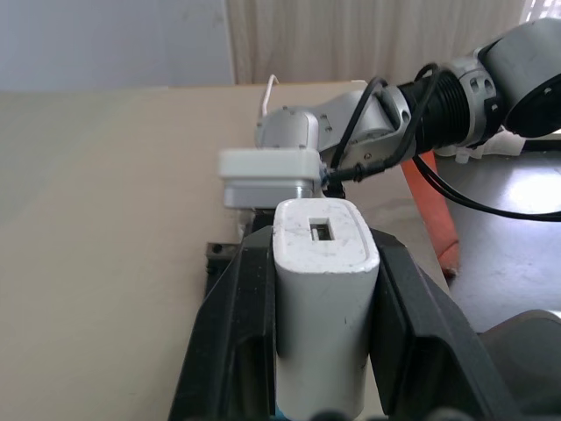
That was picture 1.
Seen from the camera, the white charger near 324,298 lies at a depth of 2.8 inches.
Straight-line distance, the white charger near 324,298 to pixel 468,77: 10.1 inches.
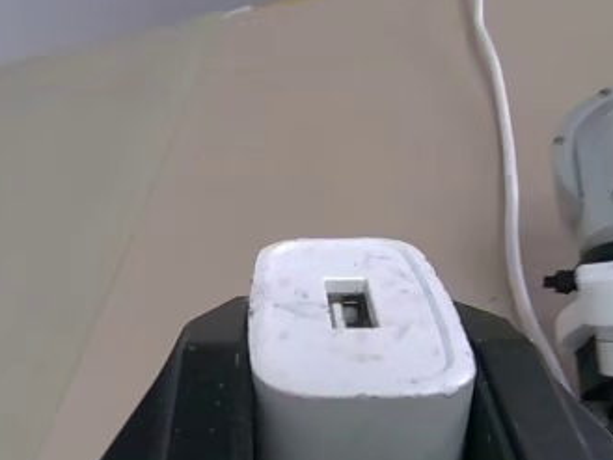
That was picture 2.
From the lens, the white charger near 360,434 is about 2.7 inches away.
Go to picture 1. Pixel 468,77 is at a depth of 10.0 inches.
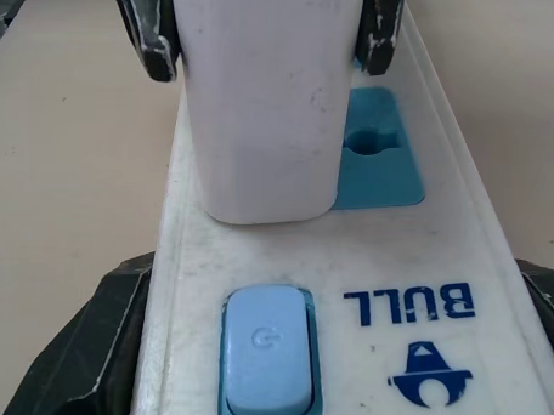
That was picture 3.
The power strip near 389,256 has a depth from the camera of 3.0 inches.
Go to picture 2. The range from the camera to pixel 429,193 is 17.6 inches.
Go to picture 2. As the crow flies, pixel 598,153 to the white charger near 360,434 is 9.7 inches.
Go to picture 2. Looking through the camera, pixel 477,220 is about 16.4 inches away.
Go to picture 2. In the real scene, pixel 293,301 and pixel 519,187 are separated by 14.6 inches, point to point.
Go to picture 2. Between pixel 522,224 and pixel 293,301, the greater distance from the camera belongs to pixel 522,224.
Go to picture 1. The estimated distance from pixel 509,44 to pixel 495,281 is 42.8 inches.
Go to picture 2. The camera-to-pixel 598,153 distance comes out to 11.3 inches.
